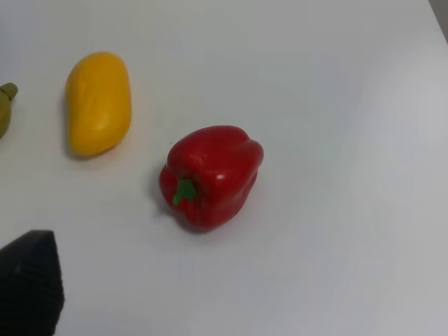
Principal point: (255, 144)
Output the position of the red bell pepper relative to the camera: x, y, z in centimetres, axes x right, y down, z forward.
(-3.5, 2.3, 37.3)

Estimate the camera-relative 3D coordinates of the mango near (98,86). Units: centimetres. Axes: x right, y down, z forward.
(-14.9, -5.5, 46.8)

